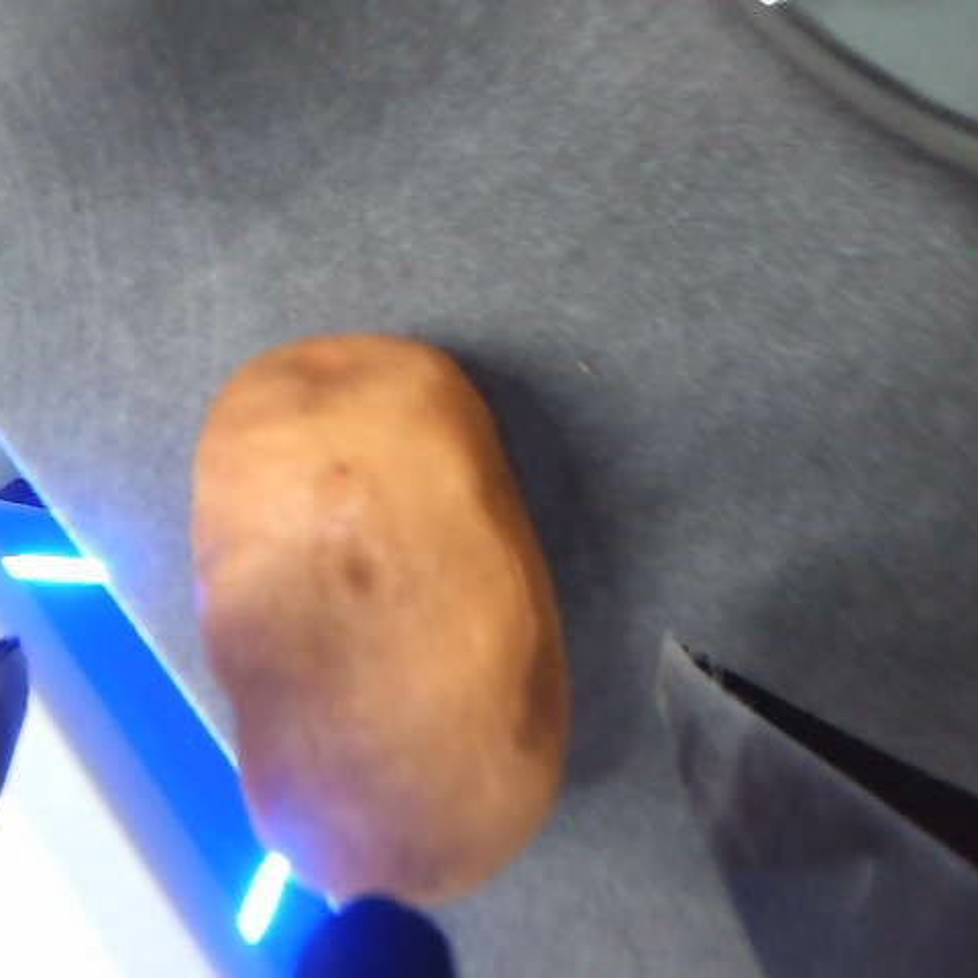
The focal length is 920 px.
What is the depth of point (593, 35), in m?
0.18
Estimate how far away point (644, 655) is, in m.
0.18
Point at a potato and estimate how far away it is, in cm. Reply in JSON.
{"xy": [384, 636], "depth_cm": 13.7}
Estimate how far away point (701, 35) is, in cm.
18.1
